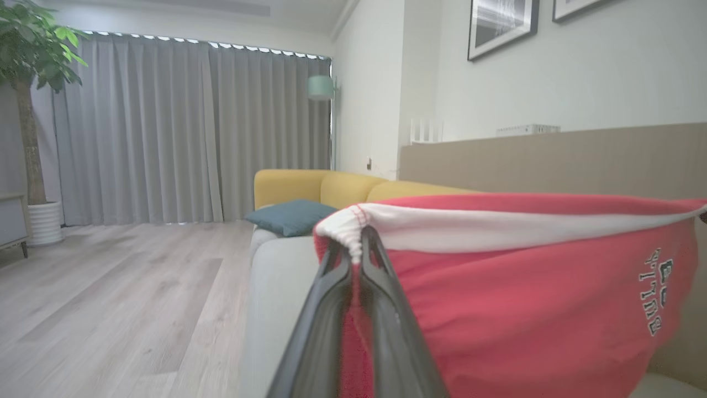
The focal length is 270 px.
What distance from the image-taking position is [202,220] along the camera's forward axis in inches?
132.29

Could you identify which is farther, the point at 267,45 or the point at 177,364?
the point at 267,45

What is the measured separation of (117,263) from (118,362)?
128.3cm

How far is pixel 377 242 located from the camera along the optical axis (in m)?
0.09

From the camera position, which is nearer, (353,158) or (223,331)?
(223,331)

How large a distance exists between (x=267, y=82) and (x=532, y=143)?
3.27 meters

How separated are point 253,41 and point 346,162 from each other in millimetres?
1890

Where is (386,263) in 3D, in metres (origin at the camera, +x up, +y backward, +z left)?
(-0.016, -0.083, -0.010)

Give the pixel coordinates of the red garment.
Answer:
(526, 298)

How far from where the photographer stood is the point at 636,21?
812 millimetres

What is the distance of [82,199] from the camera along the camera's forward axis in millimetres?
2923

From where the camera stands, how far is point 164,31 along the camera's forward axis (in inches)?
114.09

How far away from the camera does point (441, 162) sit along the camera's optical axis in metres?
1.41

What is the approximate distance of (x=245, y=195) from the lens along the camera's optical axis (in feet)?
11.42

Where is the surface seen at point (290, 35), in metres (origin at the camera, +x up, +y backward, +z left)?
(2.203, -3.330, 0.792)

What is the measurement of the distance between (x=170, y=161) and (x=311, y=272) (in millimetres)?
3041

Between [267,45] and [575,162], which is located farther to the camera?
[267,45]

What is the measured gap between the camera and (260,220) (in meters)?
1.64
